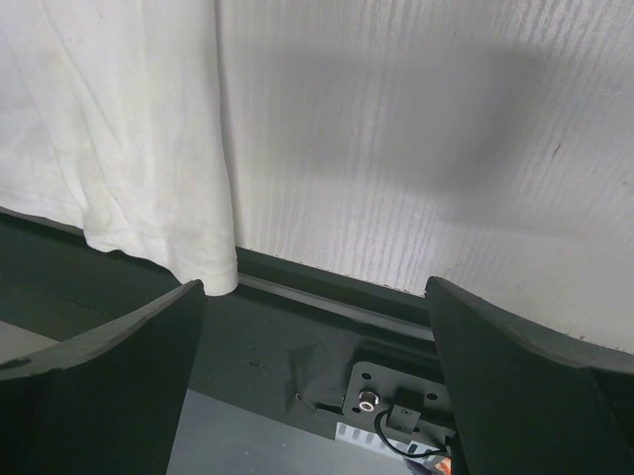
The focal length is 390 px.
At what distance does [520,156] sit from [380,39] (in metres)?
0.067

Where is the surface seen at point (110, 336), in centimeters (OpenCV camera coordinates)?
(-4.9, 2.2, 9.1)

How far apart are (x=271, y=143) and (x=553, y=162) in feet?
0.368

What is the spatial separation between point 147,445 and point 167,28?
5.93 inches

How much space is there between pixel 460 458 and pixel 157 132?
233 mm

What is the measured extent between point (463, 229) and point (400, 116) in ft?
0.186

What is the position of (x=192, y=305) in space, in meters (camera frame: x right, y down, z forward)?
(-0.044, 0.022, 0.136)

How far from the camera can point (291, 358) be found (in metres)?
0.255

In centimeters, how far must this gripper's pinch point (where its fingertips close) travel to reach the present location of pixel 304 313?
8.7

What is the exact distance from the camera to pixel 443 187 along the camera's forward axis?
160 mm

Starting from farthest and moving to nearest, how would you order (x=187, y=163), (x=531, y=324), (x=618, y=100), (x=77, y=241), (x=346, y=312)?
(x=77, y=241), (x=346, y=312), (x=187, y=163), (x=618, y=100), (x=531, y=324)

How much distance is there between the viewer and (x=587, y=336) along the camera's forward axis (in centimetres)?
18.1

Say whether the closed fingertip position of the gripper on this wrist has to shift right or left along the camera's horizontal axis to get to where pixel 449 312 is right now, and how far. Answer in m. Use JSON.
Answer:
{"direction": "right", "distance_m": 0.044}

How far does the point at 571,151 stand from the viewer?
0.450 feet

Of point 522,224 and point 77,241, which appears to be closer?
point 522,224

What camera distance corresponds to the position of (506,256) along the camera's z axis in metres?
0.169

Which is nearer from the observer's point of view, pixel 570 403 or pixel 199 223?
pixel 570 403

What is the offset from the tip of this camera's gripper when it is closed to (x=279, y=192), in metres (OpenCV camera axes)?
(-0.017, -0.042, 0.036)

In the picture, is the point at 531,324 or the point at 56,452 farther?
the point at 531,324

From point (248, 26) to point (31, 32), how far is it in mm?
109

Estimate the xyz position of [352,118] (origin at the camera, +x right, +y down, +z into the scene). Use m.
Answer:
(0.014, -0.050, 0.154)

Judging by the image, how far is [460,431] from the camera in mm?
119

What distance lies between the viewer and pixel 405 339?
22.3 cm

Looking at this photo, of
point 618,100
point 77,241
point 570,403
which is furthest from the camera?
point 77,241

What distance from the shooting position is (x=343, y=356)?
0.240 metres

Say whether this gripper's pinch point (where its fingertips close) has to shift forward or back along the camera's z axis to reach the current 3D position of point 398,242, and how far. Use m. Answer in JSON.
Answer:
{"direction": "forward", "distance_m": 0.033}

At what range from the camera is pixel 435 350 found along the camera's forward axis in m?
0.222
